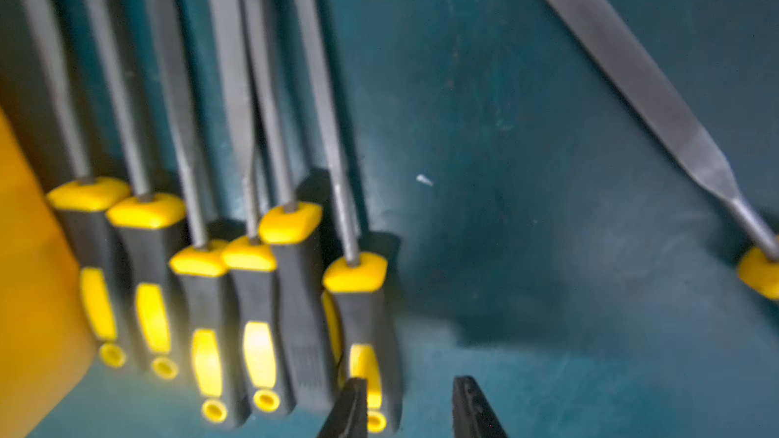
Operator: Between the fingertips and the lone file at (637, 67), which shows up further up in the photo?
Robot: The lone file at (637, 67).
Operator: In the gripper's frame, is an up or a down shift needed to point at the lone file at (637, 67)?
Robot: up
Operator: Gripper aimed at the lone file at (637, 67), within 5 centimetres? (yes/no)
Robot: No.
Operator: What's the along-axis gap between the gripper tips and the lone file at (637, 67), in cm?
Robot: 2.0
